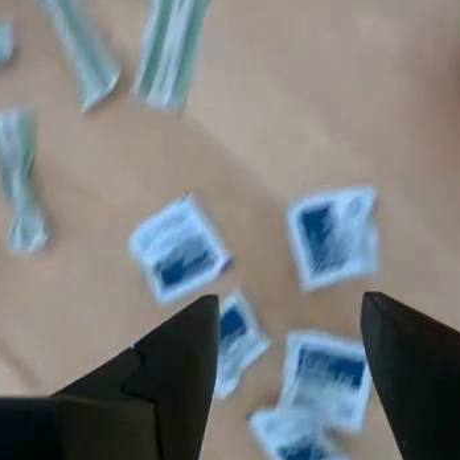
**Question:** From the camera's view, does the gripper sit left or right of the small white packet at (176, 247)?
**Answer:** Right

**Question:** Does forward motion of 0.08m put the gripper's fingertips on the near side of the point level with the small white packet? Reply YES or NO.
**Answer:** YES

